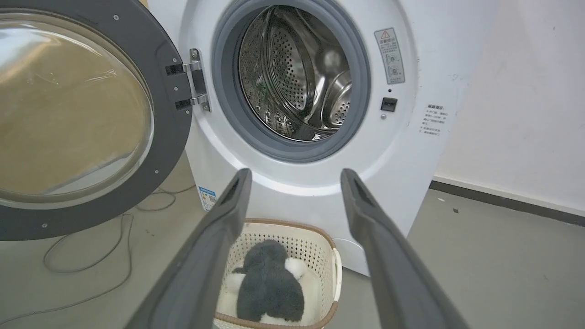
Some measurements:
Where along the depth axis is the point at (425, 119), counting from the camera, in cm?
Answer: 34.1 centimeters, roughly.
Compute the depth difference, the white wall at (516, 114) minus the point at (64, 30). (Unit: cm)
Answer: by 37.4 centimeters
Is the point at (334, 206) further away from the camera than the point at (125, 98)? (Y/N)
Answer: Y.
